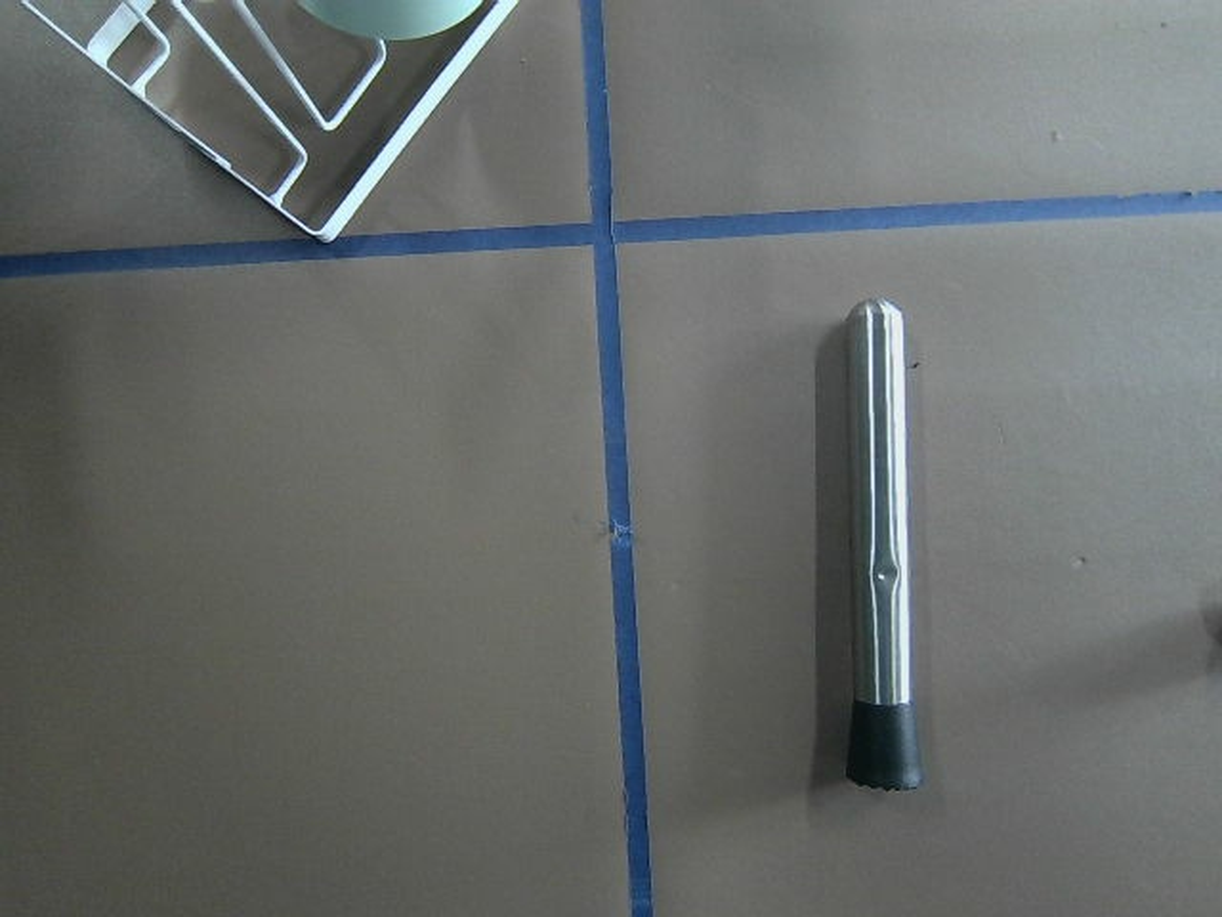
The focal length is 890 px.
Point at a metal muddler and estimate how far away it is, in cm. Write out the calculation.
Pixel: (884, 746)
Edge pixels: (884, 300), (884, 788)
Size in pixels = 788 − 300 = 488 px
Actual size ≈ 20.7 cm
Depth = focal length × actual size / size in pixels = 890 × 20.7 / 488 = 37.8 cm
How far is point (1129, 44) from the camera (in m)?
0.401
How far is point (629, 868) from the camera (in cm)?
39.6
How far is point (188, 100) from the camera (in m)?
0.392
